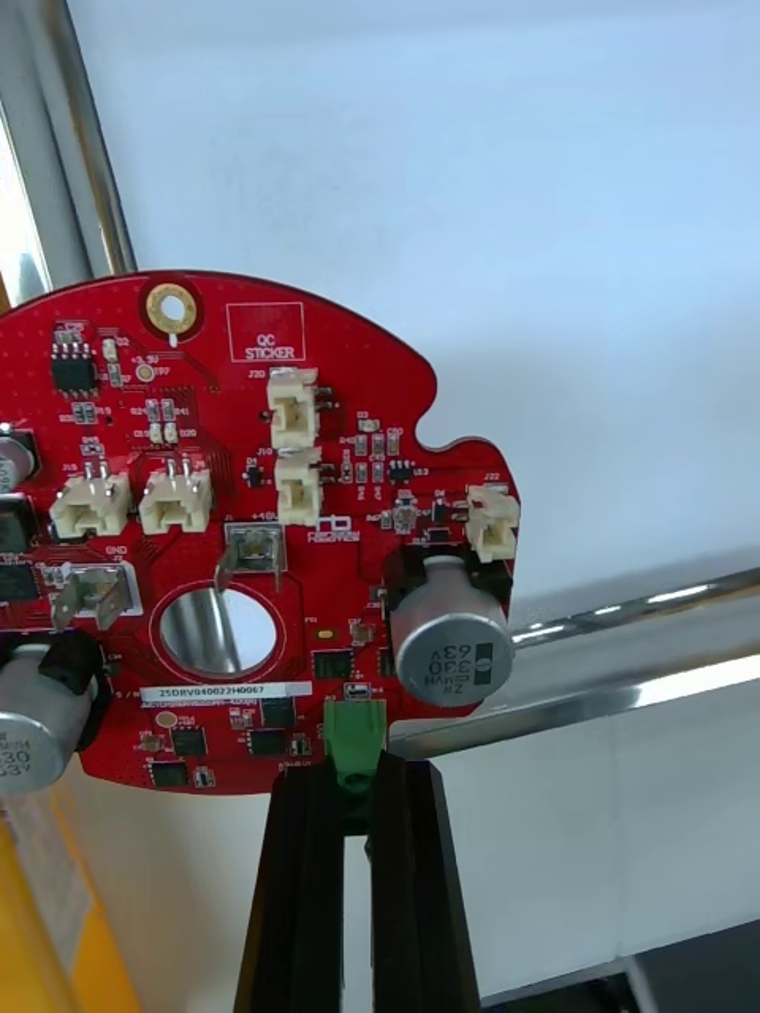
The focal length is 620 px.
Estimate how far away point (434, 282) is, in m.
0.19
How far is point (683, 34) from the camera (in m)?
0.18
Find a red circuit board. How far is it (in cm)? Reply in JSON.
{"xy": [214, 382], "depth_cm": 9.2}
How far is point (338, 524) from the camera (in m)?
0.10
